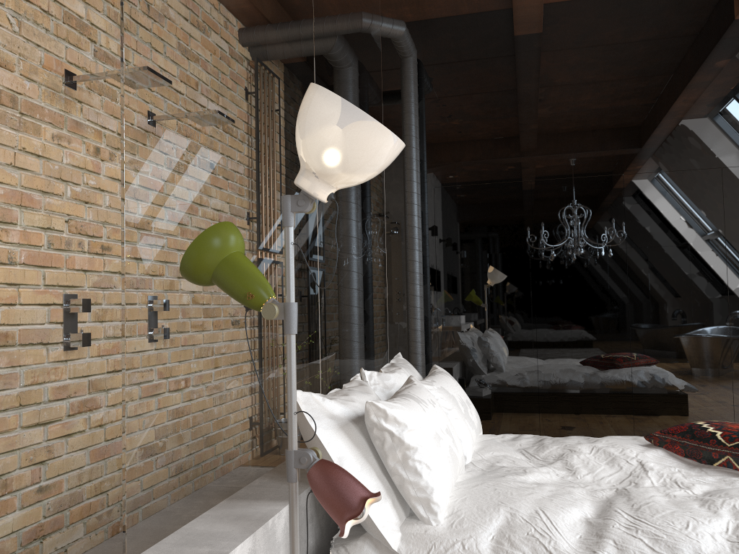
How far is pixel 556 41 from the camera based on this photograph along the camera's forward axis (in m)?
4.89

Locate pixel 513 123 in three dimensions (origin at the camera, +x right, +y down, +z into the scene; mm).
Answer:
(1111, -1184, 4939)

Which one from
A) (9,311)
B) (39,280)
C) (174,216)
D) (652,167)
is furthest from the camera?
(652,167)

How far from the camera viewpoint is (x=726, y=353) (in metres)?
4.52

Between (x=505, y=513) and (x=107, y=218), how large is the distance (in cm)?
226

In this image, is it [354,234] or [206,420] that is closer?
[206,420]

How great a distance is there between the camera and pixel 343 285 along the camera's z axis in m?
3.21

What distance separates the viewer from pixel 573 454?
8.95 ft

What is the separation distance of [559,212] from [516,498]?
3.17 metres

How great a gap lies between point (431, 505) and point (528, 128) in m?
3.66

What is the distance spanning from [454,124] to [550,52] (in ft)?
2.93

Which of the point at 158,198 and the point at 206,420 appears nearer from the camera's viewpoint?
the point at 158,198

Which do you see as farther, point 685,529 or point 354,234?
point 354,234

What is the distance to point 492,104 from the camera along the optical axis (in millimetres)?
4983

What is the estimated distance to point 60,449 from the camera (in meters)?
2.72

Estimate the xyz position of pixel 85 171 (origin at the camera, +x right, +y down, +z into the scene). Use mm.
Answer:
(-1311, -488, 2954)

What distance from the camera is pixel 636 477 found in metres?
2.48

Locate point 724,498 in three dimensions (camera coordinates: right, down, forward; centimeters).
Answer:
(115, 72, 207)

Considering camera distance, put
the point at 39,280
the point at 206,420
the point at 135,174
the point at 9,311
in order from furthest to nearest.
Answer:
the point at 39,280 → the point at 9,311 → the point at 206,420 → the point at 135,174

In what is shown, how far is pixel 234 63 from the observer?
6.84 ft

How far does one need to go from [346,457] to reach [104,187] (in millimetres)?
1930

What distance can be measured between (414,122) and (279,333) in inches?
116

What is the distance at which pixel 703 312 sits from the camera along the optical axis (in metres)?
4.56
